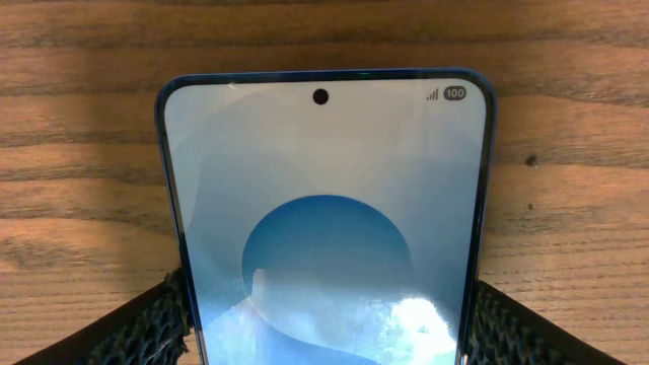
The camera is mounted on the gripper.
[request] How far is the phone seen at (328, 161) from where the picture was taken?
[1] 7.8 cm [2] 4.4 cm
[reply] 1
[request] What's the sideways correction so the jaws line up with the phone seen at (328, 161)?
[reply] Right 0.1 cm
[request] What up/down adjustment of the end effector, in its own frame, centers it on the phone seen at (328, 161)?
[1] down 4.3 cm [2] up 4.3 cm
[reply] 2
